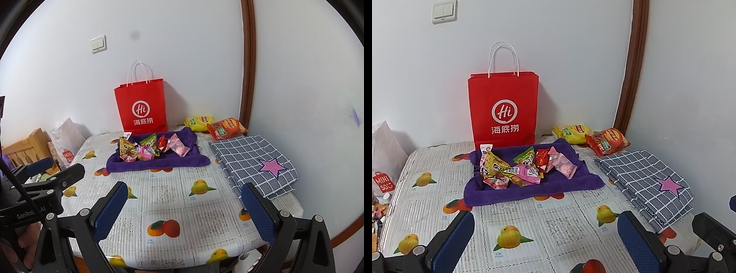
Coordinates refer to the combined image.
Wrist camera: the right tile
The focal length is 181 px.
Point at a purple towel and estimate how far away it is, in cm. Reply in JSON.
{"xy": [531, 190], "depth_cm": 45.9}
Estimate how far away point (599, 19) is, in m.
0.551
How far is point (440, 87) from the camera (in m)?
0.537
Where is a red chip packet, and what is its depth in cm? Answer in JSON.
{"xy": [608, 141], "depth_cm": 68.4}
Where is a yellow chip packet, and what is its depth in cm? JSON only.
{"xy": [572, 132], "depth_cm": 72.3}
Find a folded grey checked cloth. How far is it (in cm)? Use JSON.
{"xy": [646, 186], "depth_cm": 49.1}
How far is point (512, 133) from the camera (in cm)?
62.3
